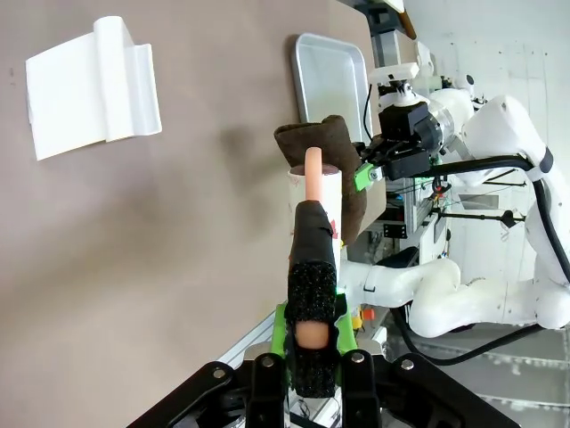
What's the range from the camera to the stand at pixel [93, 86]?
roughly 22.8cm

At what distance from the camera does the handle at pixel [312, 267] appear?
roughly 12.0cm

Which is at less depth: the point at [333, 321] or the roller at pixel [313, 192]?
the point at [333, 321]

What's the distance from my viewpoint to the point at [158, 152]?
roughly 35.5cm

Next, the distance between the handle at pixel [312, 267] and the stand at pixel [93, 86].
roughly 24.5cm

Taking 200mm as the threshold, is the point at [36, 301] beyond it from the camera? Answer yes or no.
yes

